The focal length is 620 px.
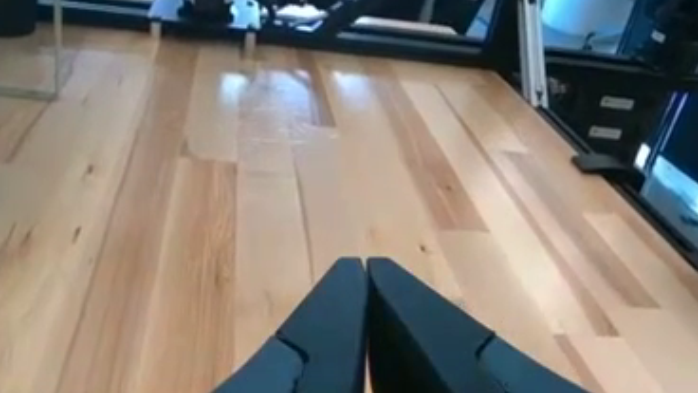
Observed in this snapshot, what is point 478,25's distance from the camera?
77.0cm

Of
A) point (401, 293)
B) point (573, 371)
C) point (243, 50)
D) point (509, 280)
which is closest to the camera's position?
point (401, 293)

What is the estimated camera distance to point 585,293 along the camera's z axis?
1.286ft

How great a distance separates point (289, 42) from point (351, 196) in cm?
33.5

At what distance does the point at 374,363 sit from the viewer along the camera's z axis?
0.312 feet

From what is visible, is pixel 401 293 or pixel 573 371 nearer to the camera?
pixel 401 293

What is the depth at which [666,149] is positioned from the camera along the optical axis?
2791mm

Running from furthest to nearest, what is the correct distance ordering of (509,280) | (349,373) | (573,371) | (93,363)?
(509,280) > (573,371) > (93,363) > (349,373)

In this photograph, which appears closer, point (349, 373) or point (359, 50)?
point (349, 373)

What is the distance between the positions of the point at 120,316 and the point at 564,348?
0.236m

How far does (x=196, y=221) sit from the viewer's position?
383 millimetres

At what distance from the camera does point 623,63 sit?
2.691 ft

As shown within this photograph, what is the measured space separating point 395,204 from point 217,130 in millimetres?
164

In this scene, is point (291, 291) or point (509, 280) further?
point (509, 280)

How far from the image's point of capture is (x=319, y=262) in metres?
0.371

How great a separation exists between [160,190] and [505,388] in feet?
1.222

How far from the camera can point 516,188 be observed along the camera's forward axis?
0.503 metres

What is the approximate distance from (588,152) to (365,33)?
0.307m

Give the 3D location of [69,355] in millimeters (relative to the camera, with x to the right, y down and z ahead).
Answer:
(-128, 73, 275)

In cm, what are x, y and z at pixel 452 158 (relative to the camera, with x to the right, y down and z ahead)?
(8.7, -3.3, 53.2)

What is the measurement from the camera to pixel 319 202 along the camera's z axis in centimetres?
43.1

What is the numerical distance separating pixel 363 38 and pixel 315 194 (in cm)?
35.4

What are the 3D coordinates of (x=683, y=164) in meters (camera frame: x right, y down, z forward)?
(1.429, -0.139, 2.708)
